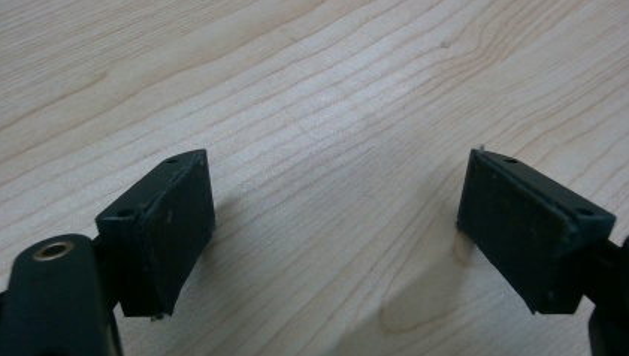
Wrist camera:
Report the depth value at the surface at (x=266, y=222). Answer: 122 millimeters, roughly.
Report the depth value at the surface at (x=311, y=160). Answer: 130 millimeters, roughly.
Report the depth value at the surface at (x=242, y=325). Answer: 109 millimeters, roughly.
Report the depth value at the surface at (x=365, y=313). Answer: 111 millimeters, roughly.
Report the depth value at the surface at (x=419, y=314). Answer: 111 millimeters, roughly.
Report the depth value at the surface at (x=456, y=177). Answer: 128 millimeters, roughly.
